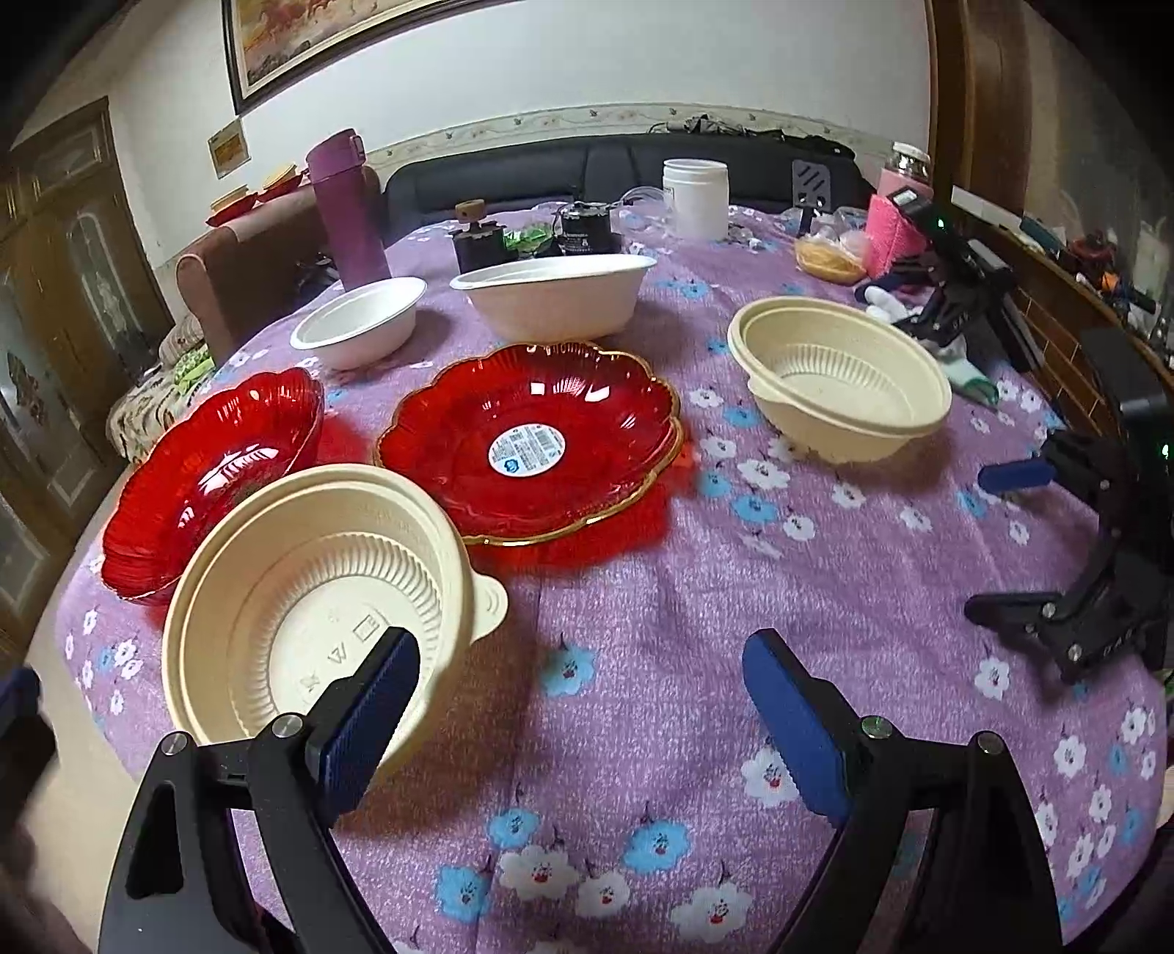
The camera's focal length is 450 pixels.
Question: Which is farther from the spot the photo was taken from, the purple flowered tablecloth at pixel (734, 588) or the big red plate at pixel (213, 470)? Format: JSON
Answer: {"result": "big red plate"}

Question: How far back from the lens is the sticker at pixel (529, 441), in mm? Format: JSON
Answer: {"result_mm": 256}

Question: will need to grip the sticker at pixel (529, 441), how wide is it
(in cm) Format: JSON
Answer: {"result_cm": 4.4}

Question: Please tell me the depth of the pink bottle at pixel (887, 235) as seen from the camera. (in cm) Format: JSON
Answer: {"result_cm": 35.2}

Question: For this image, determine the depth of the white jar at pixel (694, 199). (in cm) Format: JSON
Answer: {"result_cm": 44.4}

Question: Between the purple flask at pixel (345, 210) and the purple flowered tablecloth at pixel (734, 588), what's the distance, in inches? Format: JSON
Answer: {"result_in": 21.1}

